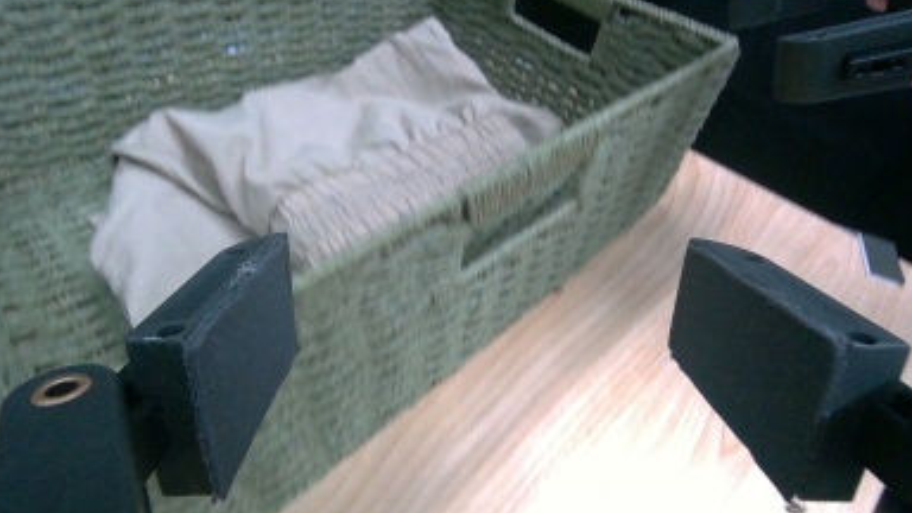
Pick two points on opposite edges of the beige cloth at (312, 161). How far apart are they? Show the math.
True size ≈ 25.9 cm
Edges: (96, 235), (503, 97)
Apparent size = √((503 − 96)² + (235 − 97)²) = 430 px
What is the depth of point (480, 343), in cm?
26.5
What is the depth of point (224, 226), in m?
0.272
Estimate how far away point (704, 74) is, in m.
0.280
